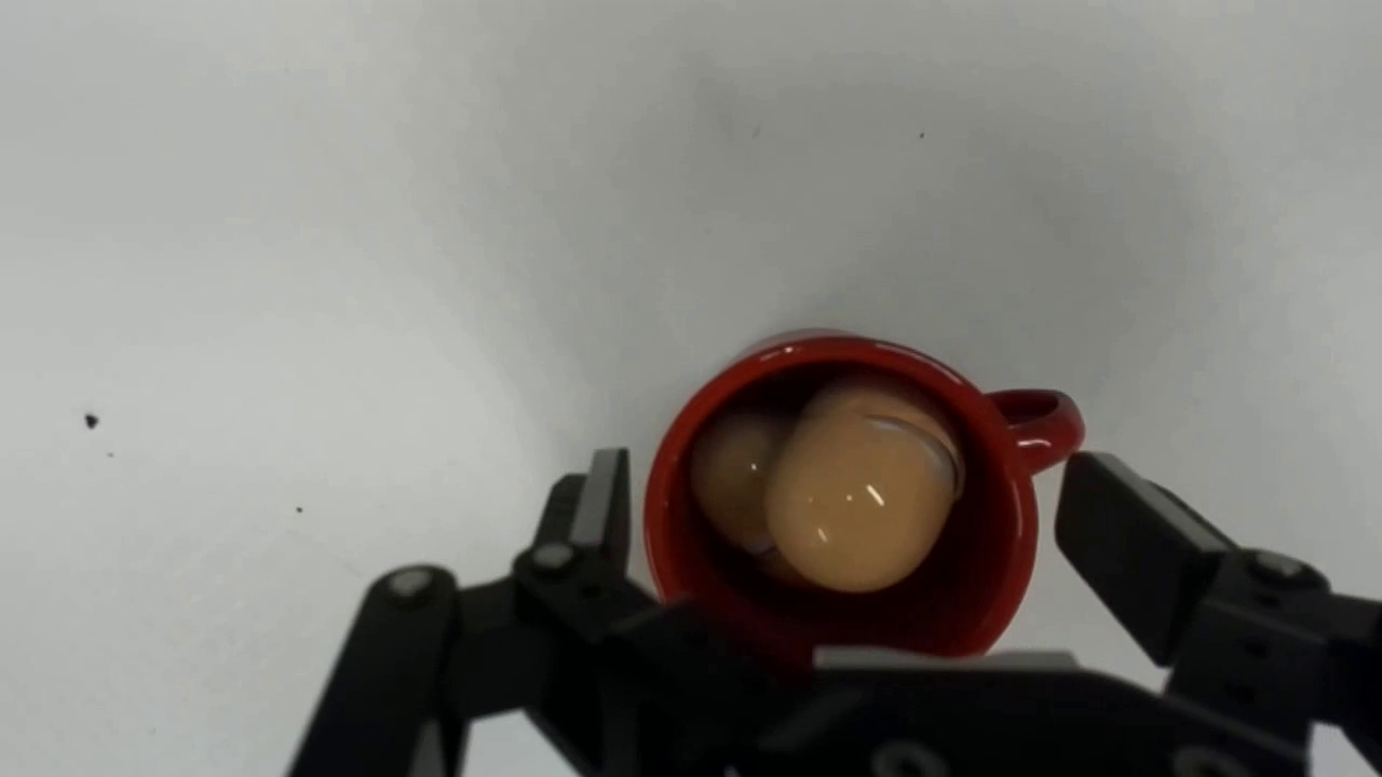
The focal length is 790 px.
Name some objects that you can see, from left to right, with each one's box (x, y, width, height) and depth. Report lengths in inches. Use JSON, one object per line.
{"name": "red mug", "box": [645, 330, 439, 338], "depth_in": 7.6}
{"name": "brown egg", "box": [689, 412, 103, 144], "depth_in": 8.4}
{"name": "brown egg", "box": [757, 547, 57, 41], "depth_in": 8.5}
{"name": "brown egg", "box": [764, 386, 196, 206], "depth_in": 7.1}
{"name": "brown egg", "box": [802, 373, 162, 114], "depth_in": 7.4}

